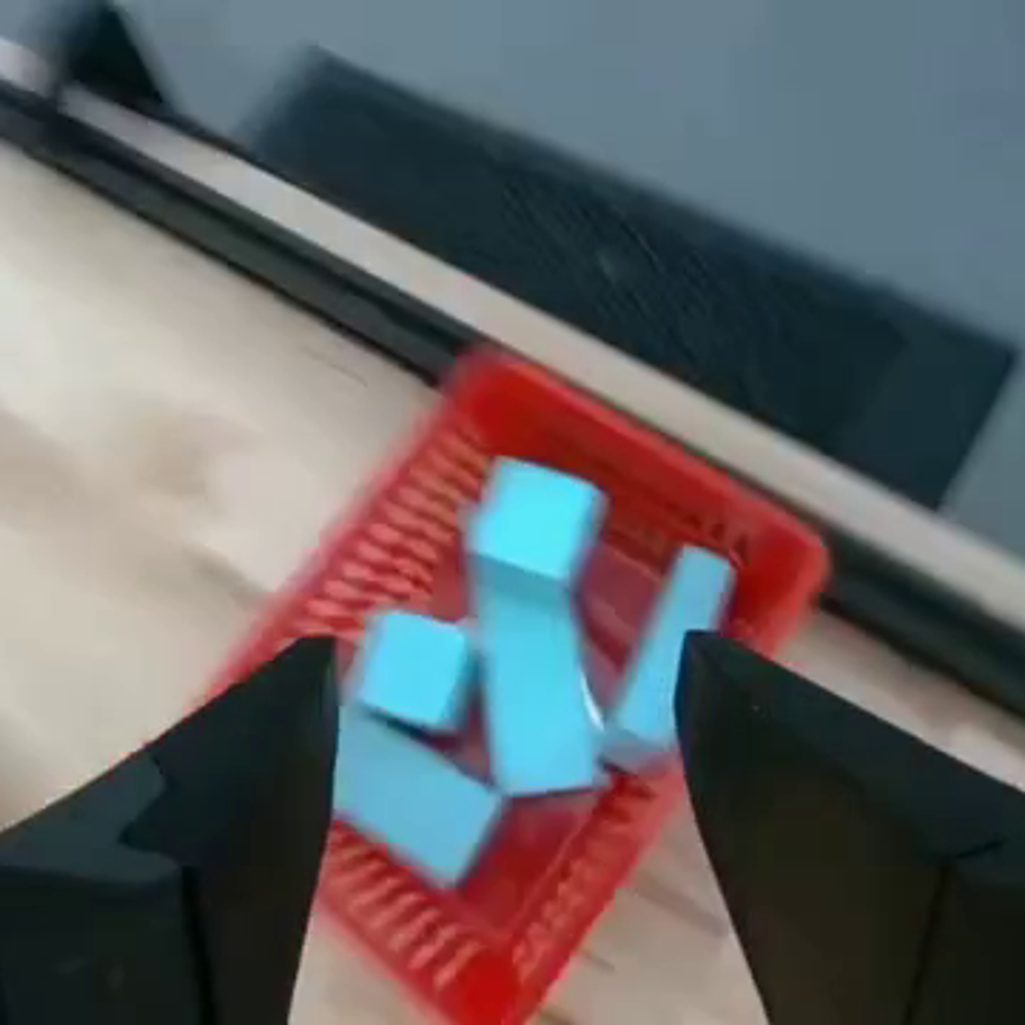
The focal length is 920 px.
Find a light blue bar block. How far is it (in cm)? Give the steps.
Location: (414, 801)
Edge pixels: (373, 838), (431, 750)
Span in the image = sqrt((431 - 373)^2 + (838 - 750)^2) = 105 px
Actual span ≈ 2.9 cm
Depth = focal length * actual span / span in the image = 920 * 2.9 / 105 = 25.4 cm
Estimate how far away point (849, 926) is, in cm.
6.8
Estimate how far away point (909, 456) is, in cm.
28.5
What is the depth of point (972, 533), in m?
0.264
